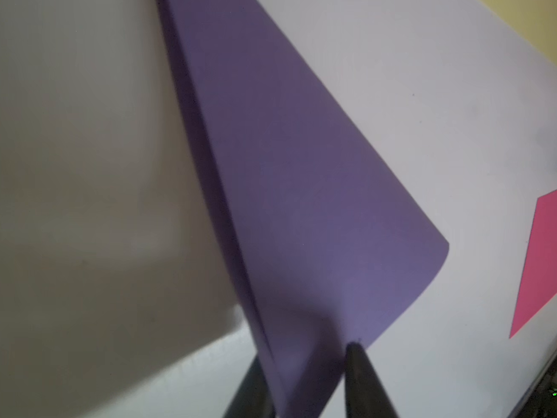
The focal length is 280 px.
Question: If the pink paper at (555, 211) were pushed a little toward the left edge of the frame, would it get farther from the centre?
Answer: No.

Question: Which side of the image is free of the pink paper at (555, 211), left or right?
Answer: Left.

